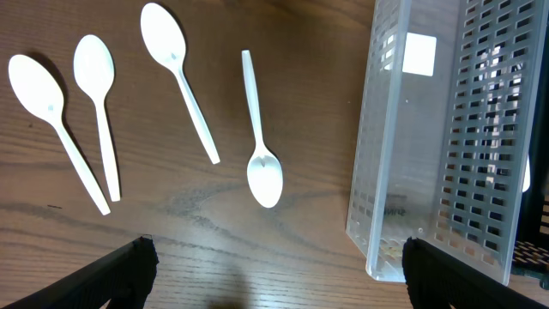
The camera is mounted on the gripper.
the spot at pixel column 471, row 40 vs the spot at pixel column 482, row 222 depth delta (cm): 4.4
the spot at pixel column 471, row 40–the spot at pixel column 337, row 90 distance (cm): 15.8
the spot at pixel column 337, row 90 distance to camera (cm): 31.0
